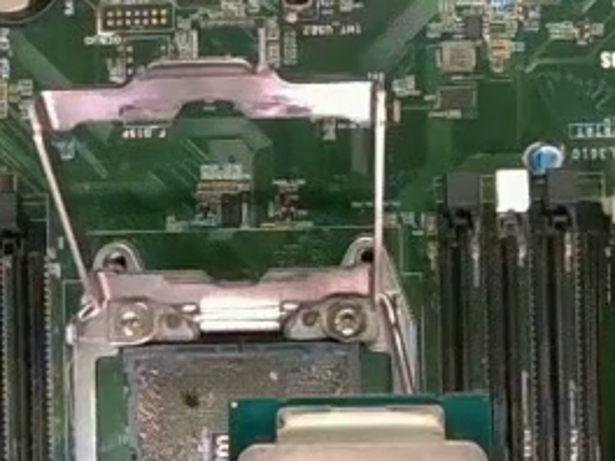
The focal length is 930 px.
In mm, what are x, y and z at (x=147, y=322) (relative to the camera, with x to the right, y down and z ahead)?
(-34, 19, 200)

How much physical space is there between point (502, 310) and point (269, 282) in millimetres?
51

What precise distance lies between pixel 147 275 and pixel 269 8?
6.5cm

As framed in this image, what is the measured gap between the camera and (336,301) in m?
0.199

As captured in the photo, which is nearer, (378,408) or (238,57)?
(378,408)

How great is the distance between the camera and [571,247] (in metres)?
0.199

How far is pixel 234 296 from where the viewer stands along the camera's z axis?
0.196 m

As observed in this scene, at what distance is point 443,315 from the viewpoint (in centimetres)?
20.5

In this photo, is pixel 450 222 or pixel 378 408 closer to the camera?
pixel 378 408

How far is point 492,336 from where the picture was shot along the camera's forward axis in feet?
0.669

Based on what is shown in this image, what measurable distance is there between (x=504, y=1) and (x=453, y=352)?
0.257 feet

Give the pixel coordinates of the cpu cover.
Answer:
(208, 77)

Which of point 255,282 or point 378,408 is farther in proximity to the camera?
point 255,282

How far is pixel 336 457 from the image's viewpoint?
156 mm

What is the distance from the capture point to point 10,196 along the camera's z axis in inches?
7.56

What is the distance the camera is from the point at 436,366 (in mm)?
205

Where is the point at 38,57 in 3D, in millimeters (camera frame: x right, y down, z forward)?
(-61, -39, 206)
